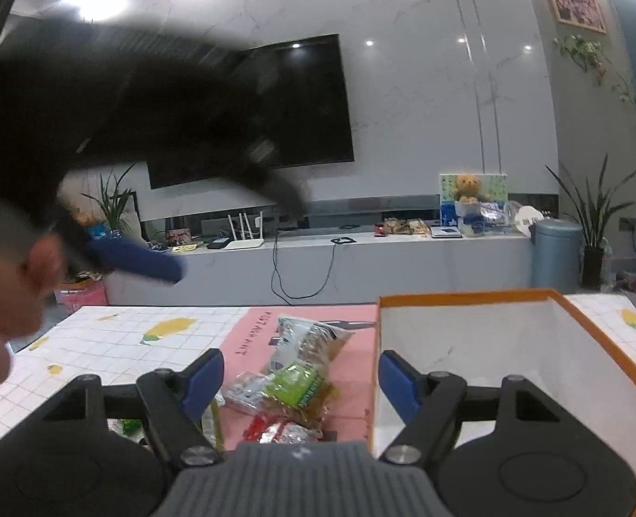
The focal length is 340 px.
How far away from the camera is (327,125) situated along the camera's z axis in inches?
62.19

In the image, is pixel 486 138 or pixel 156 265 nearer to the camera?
pixel 156 265

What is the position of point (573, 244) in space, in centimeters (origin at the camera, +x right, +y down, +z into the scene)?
(106.6, -7.2, 116.2)

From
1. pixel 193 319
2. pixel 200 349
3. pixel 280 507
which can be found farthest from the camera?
pixel 193 319

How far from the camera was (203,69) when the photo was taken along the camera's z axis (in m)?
0.076

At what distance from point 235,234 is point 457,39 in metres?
1.597

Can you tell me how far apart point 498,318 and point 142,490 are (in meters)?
0.367

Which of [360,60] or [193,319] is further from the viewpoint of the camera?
[360,60]

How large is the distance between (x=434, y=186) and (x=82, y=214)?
2.228m

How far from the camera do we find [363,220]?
1781 millimetres

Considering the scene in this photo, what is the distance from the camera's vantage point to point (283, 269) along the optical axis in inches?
63.72

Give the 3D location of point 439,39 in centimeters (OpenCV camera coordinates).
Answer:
(63.0, -112.7, 144.5)

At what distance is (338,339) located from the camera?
404mm

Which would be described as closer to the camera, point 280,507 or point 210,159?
point 280,507

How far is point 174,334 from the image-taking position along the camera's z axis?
0.557 meters

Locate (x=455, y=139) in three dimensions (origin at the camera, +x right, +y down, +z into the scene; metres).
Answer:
(0.689, -0.599, 1.572)

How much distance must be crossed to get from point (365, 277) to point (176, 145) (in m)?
1.496

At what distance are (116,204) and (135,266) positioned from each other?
6.868 feet

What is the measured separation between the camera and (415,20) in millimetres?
1438

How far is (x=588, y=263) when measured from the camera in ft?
4.506

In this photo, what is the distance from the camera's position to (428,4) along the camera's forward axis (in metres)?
1.399

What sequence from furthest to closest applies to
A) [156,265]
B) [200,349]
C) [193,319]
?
1. [193,319]
2. [200,349]
3. [156,265]

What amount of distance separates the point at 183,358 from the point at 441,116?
5.252 feet
